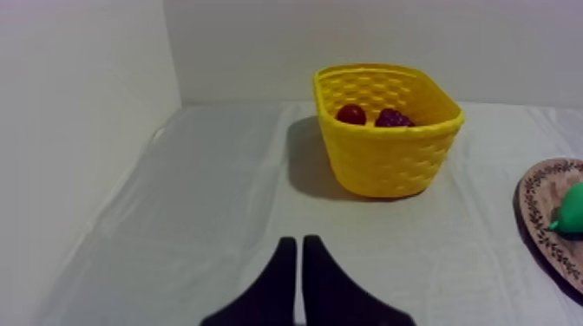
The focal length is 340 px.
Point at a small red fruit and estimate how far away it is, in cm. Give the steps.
Pixel: (351, 114)
Opposite edges: (337, 112), (365, 115)
Size in the image = sqrt((365 - 337)^2 + (115 - 112)^2) = 28 px
Real size ≈ 4.8 cm
Depth = focal length * real size / size in the image = 340 * 4.8 / 28 = 58.3 cm
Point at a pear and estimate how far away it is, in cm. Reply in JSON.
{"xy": [570, 209], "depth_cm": 30.5}
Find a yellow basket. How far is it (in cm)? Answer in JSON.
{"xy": [385, 154], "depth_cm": 37.1}
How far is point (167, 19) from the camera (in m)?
0.64
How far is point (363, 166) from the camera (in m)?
0.39
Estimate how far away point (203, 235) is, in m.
0.40
